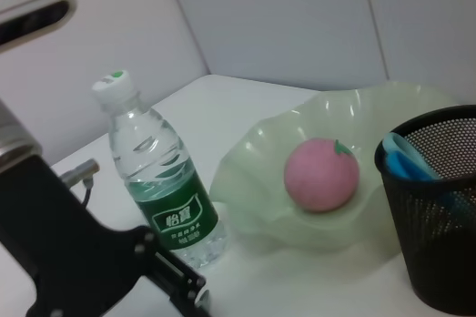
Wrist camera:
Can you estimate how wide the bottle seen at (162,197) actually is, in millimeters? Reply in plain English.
Measured across, the bottle seen at (162,197) comes to 58 millimeters.
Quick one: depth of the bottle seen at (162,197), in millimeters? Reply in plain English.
The bottle seen at (162,197) is at a depth of 441 millimeters.
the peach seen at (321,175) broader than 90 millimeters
No.
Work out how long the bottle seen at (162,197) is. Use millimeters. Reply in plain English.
The actual length of the bottle seen at (162,197) is close to 177 millimeters.
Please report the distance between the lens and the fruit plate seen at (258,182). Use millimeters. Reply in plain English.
In camera coordinates, the fruit plate seen at (258,182) has a depth of 518 millimeters.
